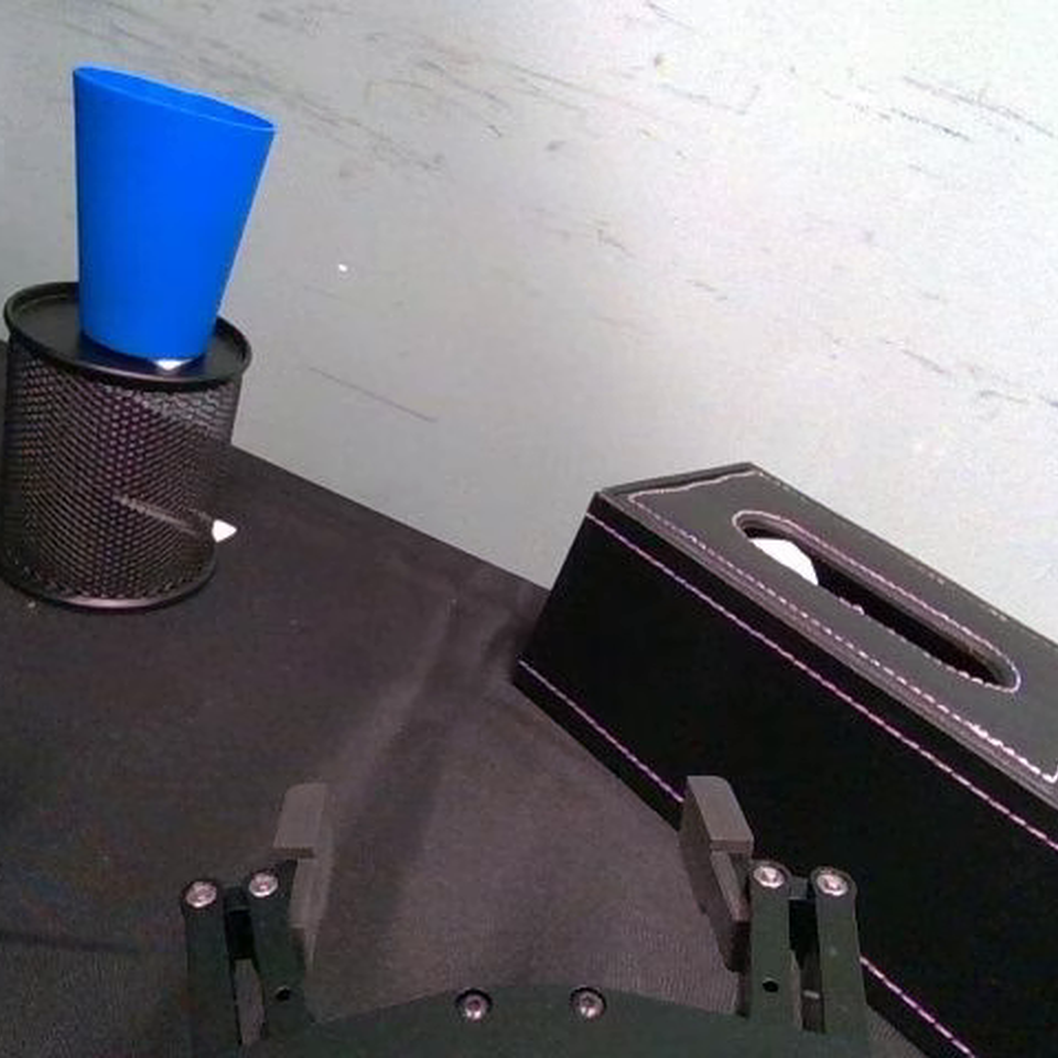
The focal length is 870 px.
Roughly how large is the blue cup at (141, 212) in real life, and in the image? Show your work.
True size ≈ 9.3 cm
Endpoints: (102, 345), (178, 89)
Apparent size = √((178 − 102)² + (345 − 89)²) = 267 px
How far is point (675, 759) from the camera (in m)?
0.317
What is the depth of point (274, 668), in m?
0.328
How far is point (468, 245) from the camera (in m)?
0.662
